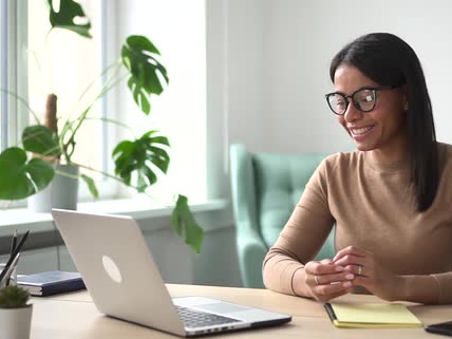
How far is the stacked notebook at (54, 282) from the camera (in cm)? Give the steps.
Opposite edges: (18, 285), (81, 277)
Actual span ≈ 15.4 cm
Span in pixels = sqrt((81 - 18)^2 + (285 - 277)^2) = 64 px
Focal length ≈ 760 px
Depth = focal length * actual span / span in pixels = 760 * 15.4 / 64 = 182.9 cm
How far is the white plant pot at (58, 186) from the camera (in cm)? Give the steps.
Opposite edges: (27, 200), (77, 199)
Actual span ≈ 15.7 cm
Span in pixels = sqrt((77 - 27)^2 + (200 - 199)^2) = 50 px
Depth = focal length * actual span / span in pixels = 760 * 15.7 / 50 = 238.6 cm
